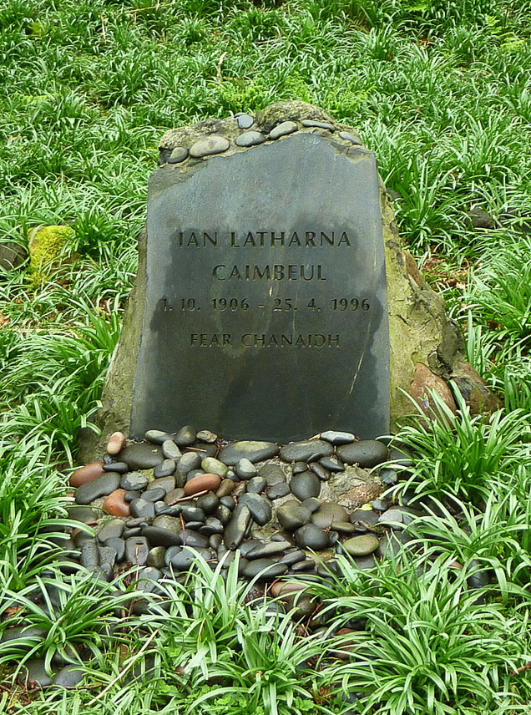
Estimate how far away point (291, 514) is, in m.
2.95
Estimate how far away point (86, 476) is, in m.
3.29
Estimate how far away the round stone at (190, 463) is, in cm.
324.8
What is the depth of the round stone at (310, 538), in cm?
285.9
